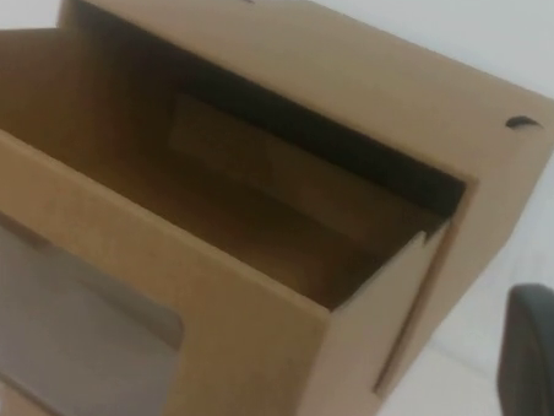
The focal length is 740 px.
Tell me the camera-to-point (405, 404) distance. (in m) 0.715m
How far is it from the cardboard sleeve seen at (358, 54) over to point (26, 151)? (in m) 0.362m
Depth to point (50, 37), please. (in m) 0.468m
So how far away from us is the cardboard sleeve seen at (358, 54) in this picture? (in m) 0.574m
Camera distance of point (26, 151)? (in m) 0.261m
